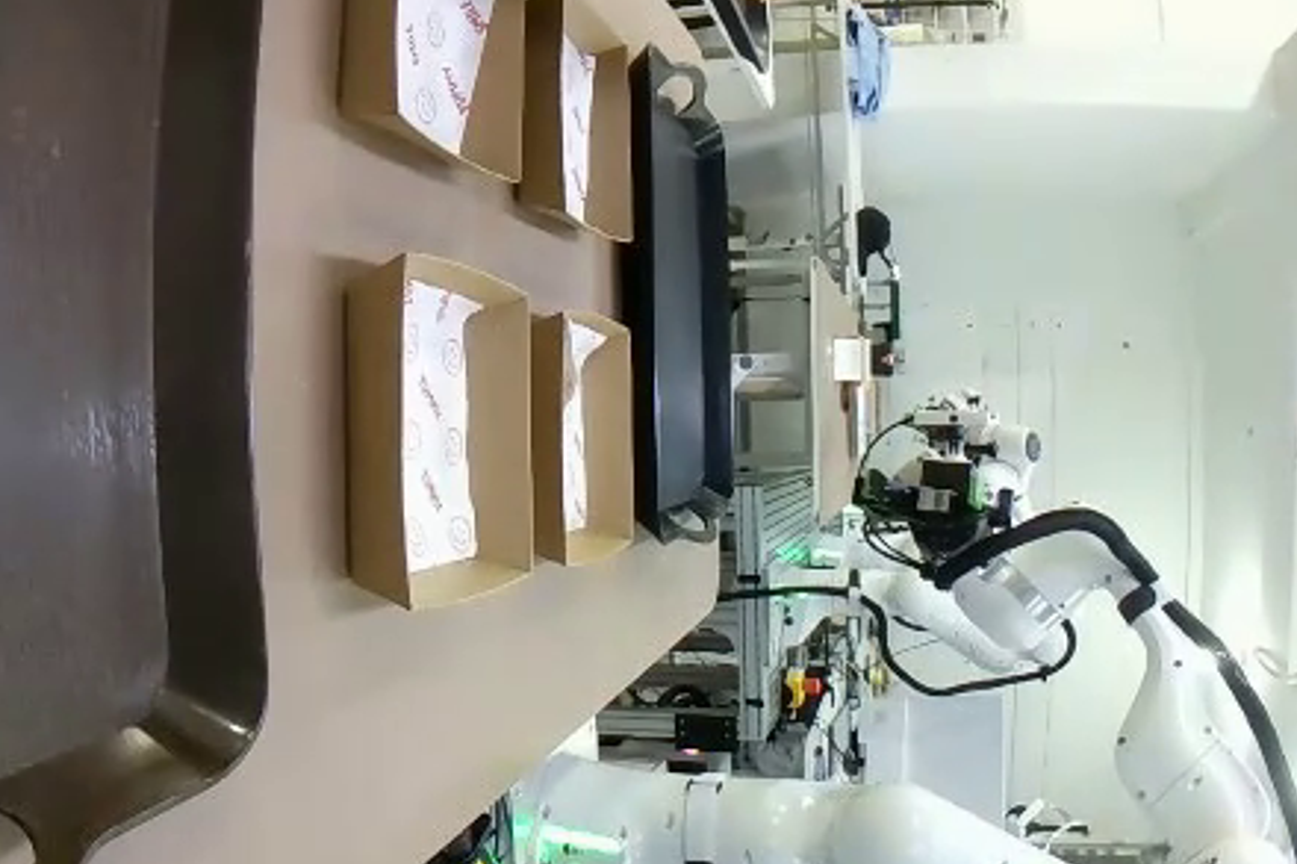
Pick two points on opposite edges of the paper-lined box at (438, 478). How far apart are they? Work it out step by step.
Actual span ≈ 15.7 cm
Endpoints: (435, 257), (441, 602)
Span in pixels = √((441 - 435)² + (602 - 257)²) = 345 px
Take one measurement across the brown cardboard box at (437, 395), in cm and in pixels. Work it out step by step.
Actual span ≈ 15.7 cm
Endpoints: (435, 257), (441, 602)
Span in pixels = √((441 - 435)² + (602 - 257)²) = 345 px
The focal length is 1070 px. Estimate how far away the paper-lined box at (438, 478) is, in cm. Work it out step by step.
Depth = focal length · actual span / span in pixels = 1070 · 15.7 / 345 = 48.7 cm
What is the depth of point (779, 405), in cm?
288.7
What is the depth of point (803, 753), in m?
2.79
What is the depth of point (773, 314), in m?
2.79
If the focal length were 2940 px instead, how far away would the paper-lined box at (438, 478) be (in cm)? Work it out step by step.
Depth = focal length · actual span / span in pixels = 2940 · 15.7 / 345 = 133.8 cm
